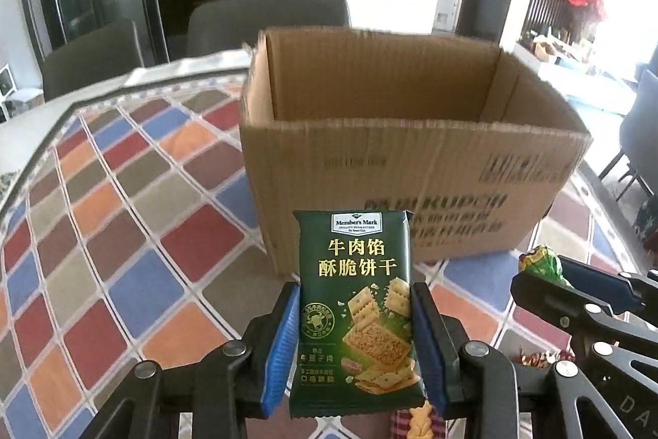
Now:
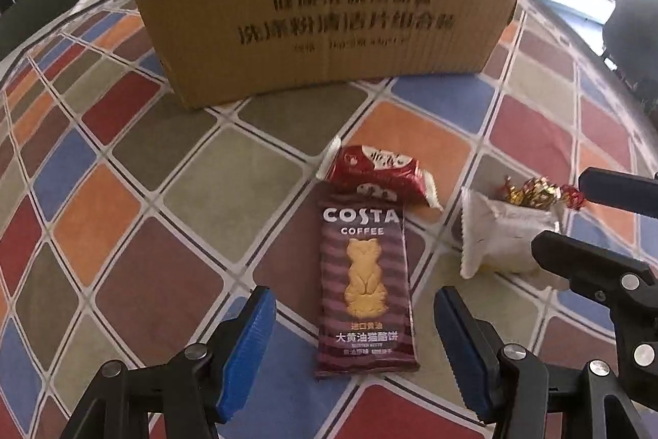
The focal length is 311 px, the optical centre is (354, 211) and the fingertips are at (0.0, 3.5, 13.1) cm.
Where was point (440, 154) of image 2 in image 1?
[475, 328]
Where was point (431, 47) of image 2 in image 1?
[480, 241]
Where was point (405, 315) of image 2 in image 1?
out of view
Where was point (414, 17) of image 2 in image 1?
[472, 227]
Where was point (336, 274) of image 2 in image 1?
[402, 424]
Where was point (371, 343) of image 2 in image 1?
out of view
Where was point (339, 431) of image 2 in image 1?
out of view
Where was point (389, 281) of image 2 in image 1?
[435, 428]
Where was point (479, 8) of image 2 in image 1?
[523, 215]
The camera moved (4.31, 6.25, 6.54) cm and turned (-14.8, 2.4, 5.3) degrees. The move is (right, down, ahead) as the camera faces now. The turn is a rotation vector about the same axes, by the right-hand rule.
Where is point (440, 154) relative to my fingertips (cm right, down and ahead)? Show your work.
In image 1: (475, 328)
Lens distortion: too large to triangulate
Estimated depth: about 18.3 cm
Right of the camera: about 5.3 cm
Down from the camera: about -3.5 cm
Offset = (right, down, depth) - fingertips = (5.3, -3.5, 18.3) - (0.0, 3.5, 13.1) = (5.3, -7.0, 5.2) cm
Between the fingers? no
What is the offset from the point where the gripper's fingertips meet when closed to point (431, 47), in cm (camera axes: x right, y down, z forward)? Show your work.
In image 1: (480, 241)
Lens distortion: too large to triangulate
Estimated depth: about 18.6 cm
Right of the camera: about 5.3 cm
Down from the camera: about -11.2 cm
Offset = (right, down, depth) - fingertips = (5.3, -11.2, 18.6) - (0.0, 3.5, 13.1) = (5.3, -14.7, 5.5) cm
Between the fingers? no
